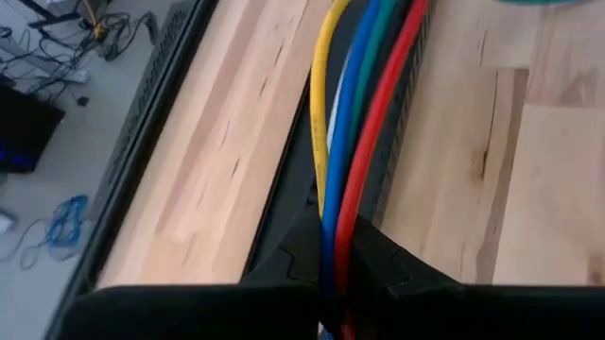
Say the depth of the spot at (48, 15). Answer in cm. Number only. 240
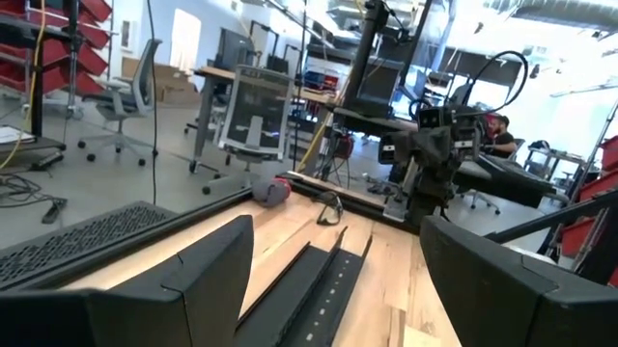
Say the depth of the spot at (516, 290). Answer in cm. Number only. 6
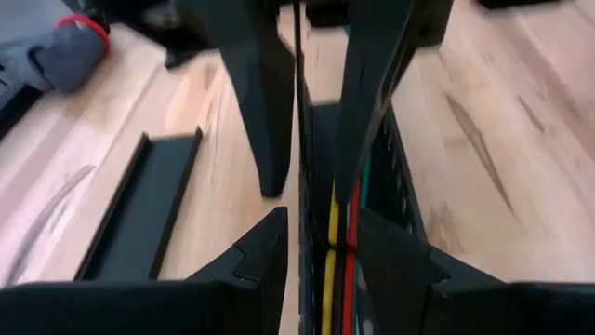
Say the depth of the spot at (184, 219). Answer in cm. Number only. 21
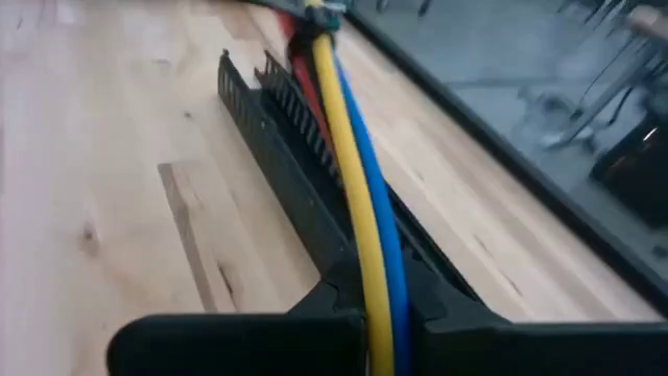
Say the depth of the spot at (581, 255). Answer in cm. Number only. 34
